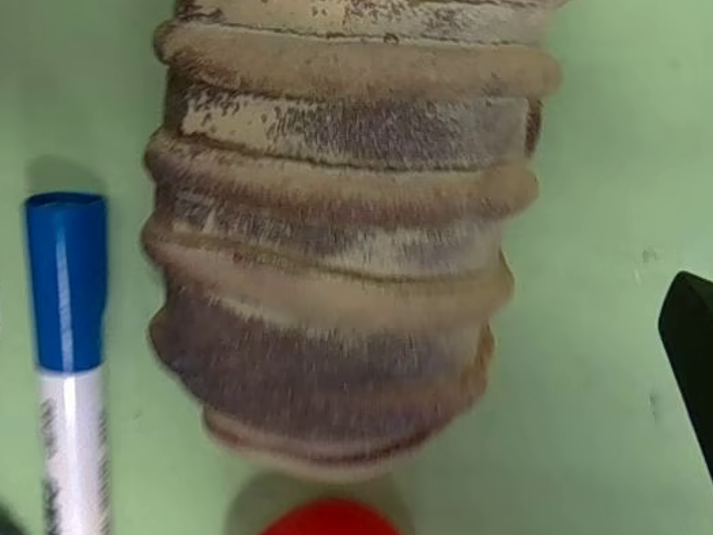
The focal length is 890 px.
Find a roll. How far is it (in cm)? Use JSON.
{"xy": [343, 162], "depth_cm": 14.0}
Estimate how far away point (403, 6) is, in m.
0.133
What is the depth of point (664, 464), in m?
0.193
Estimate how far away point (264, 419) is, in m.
0.163
